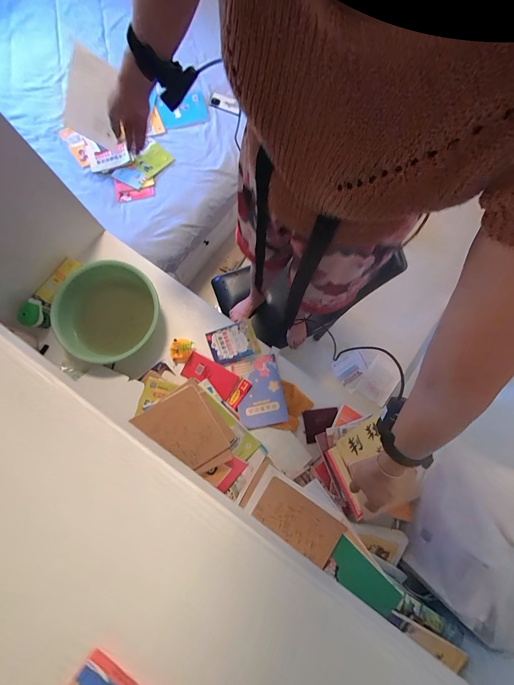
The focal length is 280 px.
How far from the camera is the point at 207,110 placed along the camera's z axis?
128.6 cm

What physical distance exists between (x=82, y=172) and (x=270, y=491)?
151.0 centimetres

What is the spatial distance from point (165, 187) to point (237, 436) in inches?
44.66

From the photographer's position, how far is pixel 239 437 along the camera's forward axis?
2.337 feet

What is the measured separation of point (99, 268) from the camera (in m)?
0.794

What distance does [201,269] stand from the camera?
1.533 metres

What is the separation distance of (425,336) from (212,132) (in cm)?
150.4

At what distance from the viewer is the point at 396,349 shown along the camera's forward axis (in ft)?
5.062

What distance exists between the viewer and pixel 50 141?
3.871ft

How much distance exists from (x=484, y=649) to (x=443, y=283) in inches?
55.99

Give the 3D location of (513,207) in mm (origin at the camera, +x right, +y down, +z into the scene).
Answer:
(146, -77, 159)

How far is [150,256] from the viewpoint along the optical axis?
1185 mm

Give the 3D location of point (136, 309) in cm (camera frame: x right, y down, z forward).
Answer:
(-35.4, -9.5, 80.7)

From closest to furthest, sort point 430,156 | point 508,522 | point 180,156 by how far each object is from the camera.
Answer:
point 430,156, point 508,522, point 180,156

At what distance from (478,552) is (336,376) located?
3.328 feet

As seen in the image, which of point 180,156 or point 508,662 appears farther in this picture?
point 180,156

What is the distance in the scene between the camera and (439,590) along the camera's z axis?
0.633 m

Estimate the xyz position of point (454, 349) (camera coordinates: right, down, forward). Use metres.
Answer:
(0.187, 0.007, 0.262)

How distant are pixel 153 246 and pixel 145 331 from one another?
1.859 ft

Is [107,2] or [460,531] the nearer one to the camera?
[460,531]

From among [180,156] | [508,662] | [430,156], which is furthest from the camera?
[180,156]

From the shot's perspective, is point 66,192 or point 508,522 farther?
point 66,192

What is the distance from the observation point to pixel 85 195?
1.147 metres
